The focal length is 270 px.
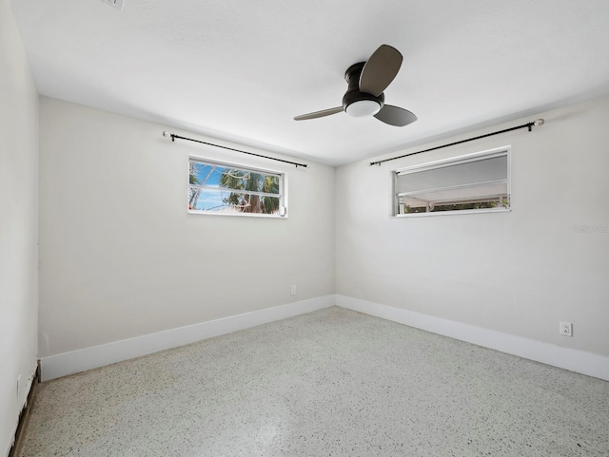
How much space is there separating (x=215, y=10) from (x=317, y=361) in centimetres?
270

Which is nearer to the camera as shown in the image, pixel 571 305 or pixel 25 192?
pixel 25 192

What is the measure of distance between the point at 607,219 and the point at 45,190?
469 centimetres

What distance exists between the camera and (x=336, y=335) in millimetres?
3141

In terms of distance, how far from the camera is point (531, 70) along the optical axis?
190cm

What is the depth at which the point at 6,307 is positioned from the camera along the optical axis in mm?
1360

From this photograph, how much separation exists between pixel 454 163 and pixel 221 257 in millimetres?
3034

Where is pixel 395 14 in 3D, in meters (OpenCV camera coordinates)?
(0.48, -1.13, 1.42)

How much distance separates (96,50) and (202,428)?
2.47m

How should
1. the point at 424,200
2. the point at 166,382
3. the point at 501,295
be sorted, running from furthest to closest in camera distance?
the point at 424,200
the point at 501,295
the point at 166,382

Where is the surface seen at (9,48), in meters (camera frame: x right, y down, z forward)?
(-1.54, -0.94, 1.40)

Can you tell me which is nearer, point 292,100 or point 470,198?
point 292,100

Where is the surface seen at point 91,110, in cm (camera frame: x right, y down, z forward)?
(-193, -107, 244)

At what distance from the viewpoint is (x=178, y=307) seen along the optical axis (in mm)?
2902

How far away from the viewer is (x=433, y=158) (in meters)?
3.34

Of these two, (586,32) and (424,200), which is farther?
(424,200)

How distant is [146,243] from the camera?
2.72 metres

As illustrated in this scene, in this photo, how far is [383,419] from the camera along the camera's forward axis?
5.64ft

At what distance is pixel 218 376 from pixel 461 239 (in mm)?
2882

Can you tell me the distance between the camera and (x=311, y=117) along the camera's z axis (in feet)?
6.92

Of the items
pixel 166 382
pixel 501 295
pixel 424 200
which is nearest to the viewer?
pixel 166 382

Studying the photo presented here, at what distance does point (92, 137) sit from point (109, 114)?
11.0 inches

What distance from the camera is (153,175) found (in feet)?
9.12
